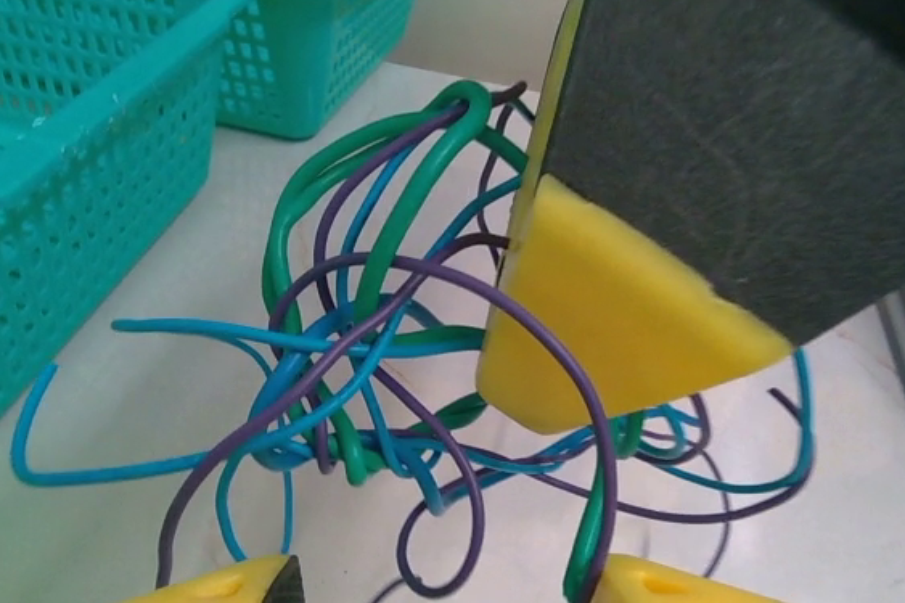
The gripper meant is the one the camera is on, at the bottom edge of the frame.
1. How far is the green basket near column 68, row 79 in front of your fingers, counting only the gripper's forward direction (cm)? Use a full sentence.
Along where the gripper points, the separation between its tips and the green basket near column 68, row 79 is 30.3 cm.
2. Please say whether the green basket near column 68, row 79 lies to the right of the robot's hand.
nope
